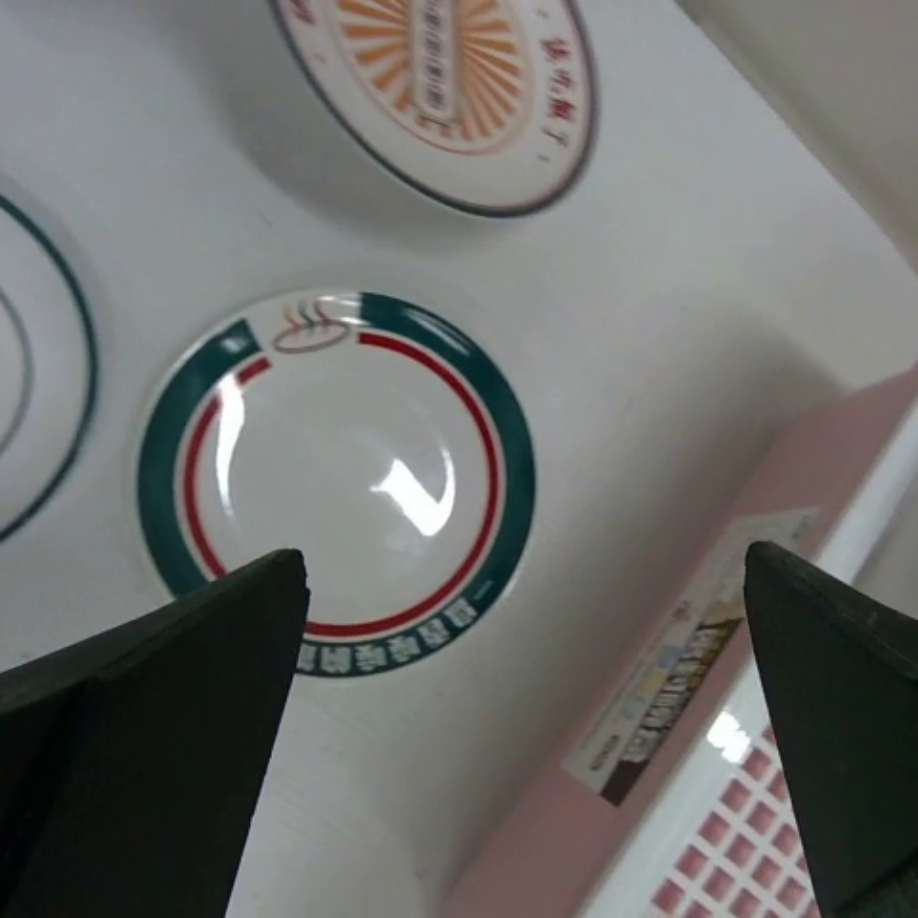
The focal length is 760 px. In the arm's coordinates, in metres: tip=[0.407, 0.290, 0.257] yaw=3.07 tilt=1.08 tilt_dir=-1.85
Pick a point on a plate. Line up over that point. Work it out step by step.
Plate: at (337, 425)
Going straight down, the gripper lands at: (377, 579)
Error right in the picture ≈ -0.020 m
Error up in the picture ≈ 0.072 m
Picture right, in the arm's axes = (cos(yaw), sin(yaw)) = (cos(3.07), sin(3.07)) = (-0.997, 0.072)
Picture up, in the arm's axes = (-sin(yaw), cos(yaw)) = (-0.072, -0.997)
Move = error right × picture right + error up × picture up = -0.020 × (-0.997, 0.072) + 0.072 × (-0.072, -0.997) = (0.015, -0.073) m
Goal = tip + move = (0.407, 0.290) + (0.015, -0.073) = (0.422, 0.217) m
Distance to move = √(0.015² + (-0.073)²) = 0.075 m
Lined up before the move (within 0.02 m)? 0.075 ≥ 0.02, so no
